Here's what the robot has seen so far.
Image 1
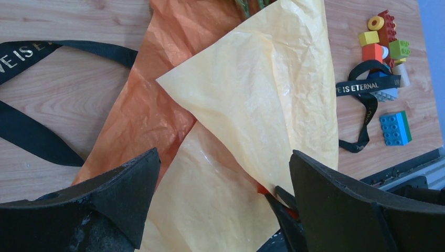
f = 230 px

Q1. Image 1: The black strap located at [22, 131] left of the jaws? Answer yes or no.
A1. Yes

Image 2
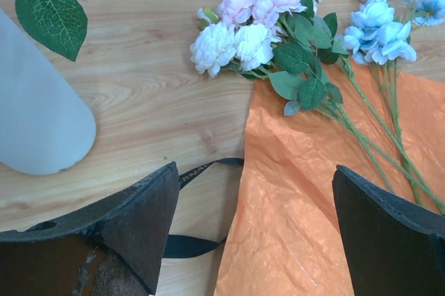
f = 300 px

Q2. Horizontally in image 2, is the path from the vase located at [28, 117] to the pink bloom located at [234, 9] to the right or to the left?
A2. right

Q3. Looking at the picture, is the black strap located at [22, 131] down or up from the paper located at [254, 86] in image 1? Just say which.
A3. down

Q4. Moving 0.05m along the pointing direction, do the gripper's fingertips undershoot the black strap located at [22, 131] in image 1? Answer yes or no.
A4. No

